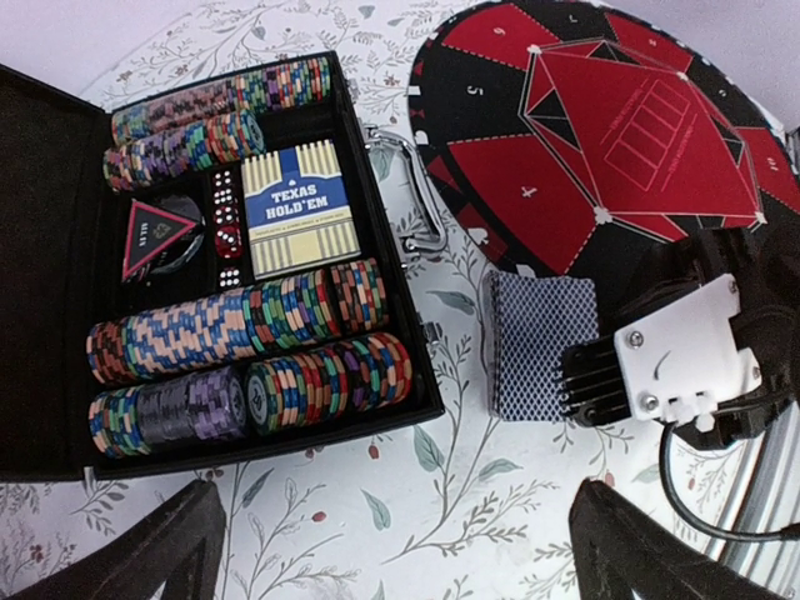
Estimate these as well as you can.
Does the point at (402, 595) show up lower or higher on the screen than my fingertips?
lower
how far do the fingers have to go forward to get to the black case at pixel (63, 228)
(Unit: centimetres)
16.8
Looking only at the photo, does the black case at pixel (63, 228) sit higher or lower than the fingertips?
higher
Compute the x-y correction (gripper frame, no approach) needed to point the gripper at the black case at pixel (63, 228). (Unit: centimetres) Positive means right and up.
-23.6, 2.8
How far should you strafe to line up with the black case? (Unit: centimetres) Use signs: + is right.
-23.6
